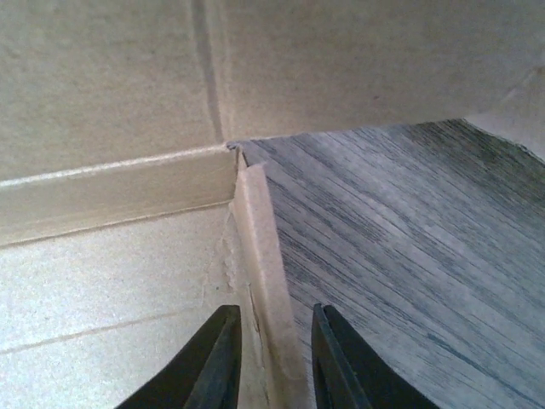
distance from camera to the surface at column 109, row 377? 9.5 centimeters.
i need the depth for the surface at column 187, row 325 9.9 centimeters.
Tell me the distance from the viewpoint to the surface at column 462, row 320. 12.6 centimeters.
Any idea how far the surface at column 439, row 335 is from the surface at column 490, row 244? 4.1 centimeters.
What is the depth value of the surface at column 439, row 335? 12.4 centimeters.
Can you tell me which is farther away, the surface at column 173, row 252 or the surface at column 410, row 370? The surface at column 410, row 370.
